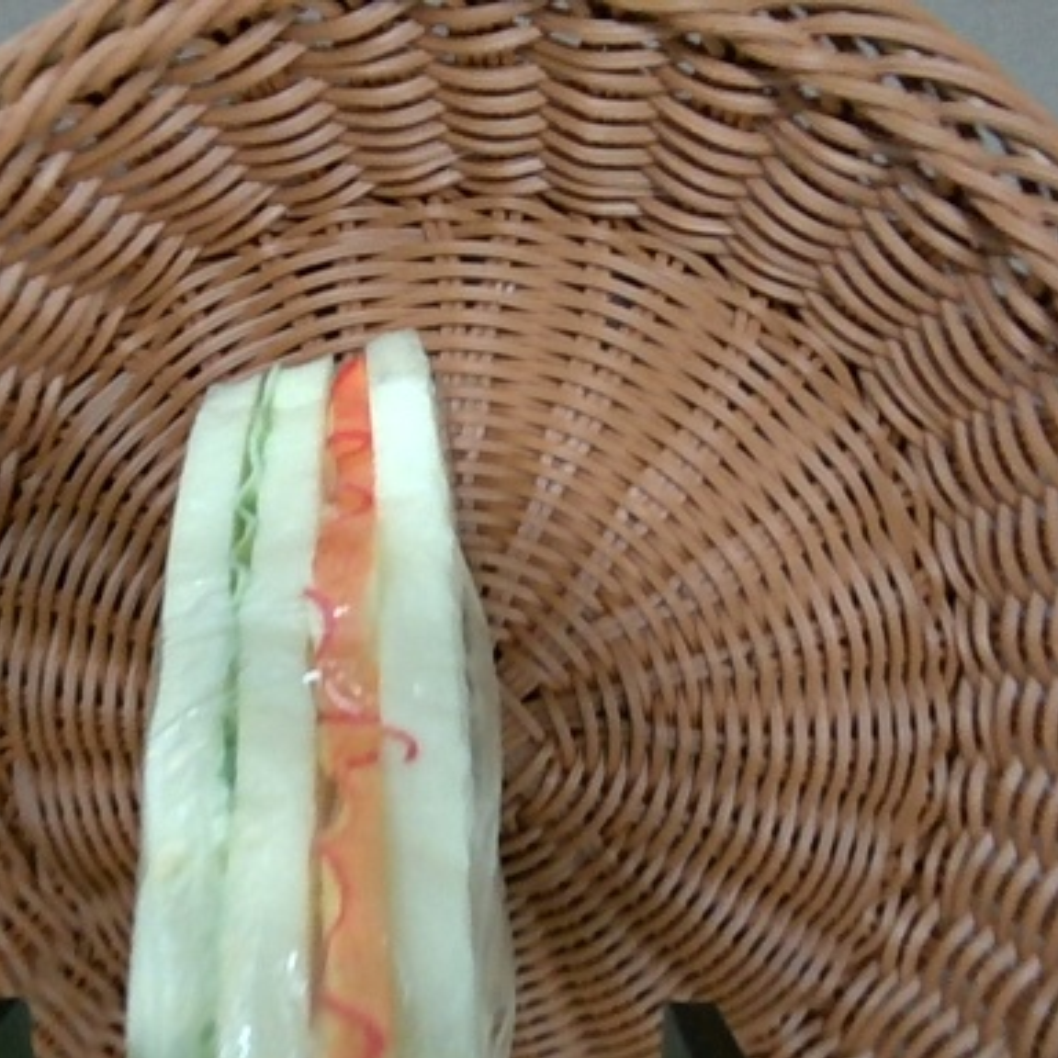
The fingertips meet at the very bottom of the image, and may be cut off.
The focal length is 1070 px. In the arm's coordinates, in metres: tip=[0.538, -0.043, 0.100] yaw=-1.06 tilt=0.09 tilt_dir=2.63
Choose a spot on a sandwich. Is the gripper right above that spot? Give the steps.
Sandwich: at (315, 858)
Spot straight below the gripper: (355, 1018)
Error right in the image ≈ -0.004 m
Error up in the image ≈ 0.029 m
Image right, in the arm's axes = (cos(yaw), sin(yaw)) = (cos(-1.06), sin(-1.06)) = (0.489, -0.872)
Image up, in the arm's axes = (-sin(yaw), cos(yaw)) = (0.872, 0.489)
Move = error right × image right + error up × image up = -0.004 × (0.489, -0.872) + 0.029 × (0.872, 0.489) = (0.023, 0.018) m
New position = tip + move = (0.538, -0.043) + (0.023, 0.018) = (0.561, -0.025) m
Distance to move = √(0.023² + 0.018²) = 0.029 m
Lined up (within 0.02 m)? 0.029 ≥ 0.02, so no
